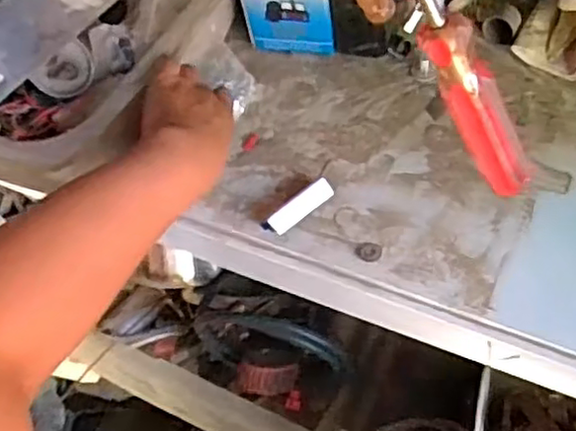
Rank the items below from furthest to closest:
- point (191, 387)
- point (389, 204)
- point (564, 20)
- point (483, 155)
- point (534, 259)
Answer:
point (191, 387) > point (564, 20) > point (389, 204) > point (534, 259) > point (483, 155)

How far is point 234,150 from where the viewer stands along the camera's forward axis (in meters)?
0.618

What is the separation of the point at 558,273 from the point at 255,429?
1.359 ft

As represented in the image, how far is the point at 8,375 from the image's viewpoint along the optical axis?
0.322 metres

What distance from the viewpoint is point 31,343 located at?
0.353m

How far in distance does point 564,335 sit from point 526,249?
0.081 metres

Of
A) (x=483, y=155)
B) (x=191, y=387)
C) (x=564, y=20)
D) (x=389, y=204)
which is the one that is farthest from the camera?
(x=191, y=387)

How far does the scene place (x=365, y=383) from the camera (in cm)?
82.5

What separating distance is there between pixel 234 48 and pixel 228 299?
12.24 inches

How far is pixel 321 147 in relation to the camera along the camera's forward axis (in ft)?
2.009

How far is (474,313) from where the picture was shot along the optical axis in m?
0.490

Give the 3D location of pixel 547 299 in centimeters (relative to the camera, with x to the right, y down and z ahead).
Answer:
(20.3, 6.6, 48.8)

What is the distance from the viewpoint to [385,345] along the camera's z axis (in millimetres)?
827

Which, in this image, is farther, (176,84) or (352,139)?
(352,139)

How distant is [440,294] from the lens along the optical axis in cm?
50.3

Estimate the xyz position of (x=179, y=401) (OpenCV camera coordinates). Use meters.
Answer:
(-0.118, 0.215, 0.813)

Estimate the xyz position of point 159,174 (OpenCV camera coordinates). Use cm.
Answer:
(-8.1, -2.8, 46.3)

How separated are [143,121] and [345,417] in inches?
18.38

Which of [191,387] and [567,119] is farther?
[191,387]

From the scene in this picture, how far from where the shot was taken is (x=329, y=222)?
0.559 metres

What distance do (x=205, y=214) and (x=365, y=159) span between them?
14.7 centimetres

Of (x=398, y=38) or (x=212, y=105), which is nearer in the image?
(x=212, y=105)

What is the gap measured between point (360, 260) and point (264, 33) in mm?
273
